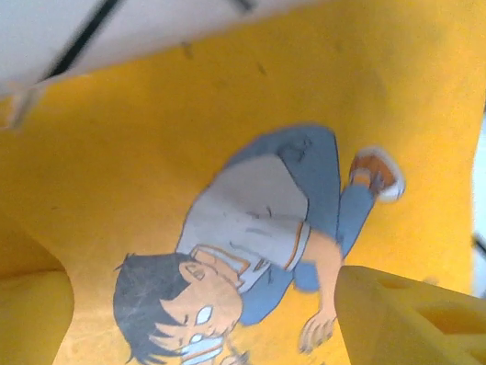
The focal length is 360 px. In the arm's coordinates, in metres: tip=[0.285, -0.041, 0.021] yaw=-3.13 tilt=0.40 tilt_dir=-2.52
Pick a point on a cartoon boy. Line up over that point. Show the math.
Cartoon boy: pixel (273, 224)
Where the gripper would land: (190, 273)
Gap right in the image ~ 0.024 m
Gap up in the image ~ 0.011 m
Image right, in the arm's axes = (cos(yaw), sin(yaw)) = (cos(-3.13), sin(-3.13)) = (-1.000, -0.012)
Image up, in the arm's axes = (-sin(yaw), cos(yaw)) = (0.012, -1.000)
Move = gap right * image right + gap up * image up = 0.024 * (-1.000, -0.012) + 0.011 * (0.012, -1.000) = (-0.024, -0.011) m
Target = tip + move = (0.285, -0.041) + (-0.024, -0.011) = (0.261, -0.052) m
Length of the move = sqrt((-0.024)**2 + (-0.011)**2) = 0.026 m
Lined up to begin with (within 0.02 m)? 0.026 >= 0.02, so no
